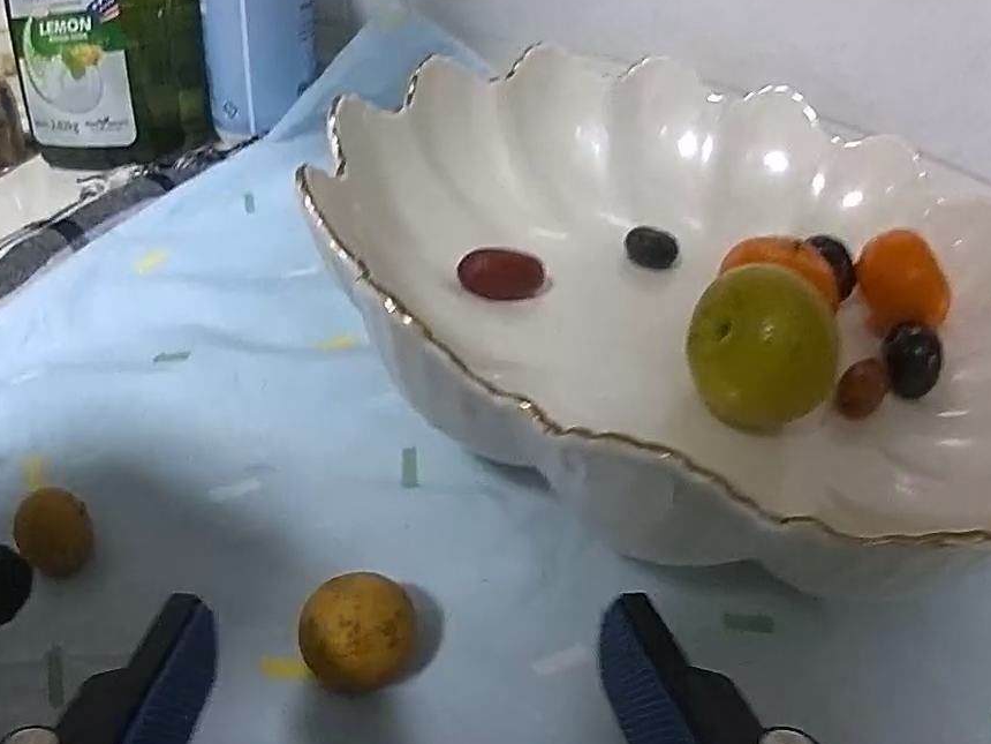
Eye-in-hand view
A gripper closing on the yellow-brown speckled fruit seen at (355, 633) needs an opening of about 1 in.
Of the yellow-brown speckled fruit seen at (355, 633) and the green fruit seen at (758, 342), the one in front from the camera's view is the yellow-brown speckled fruit.
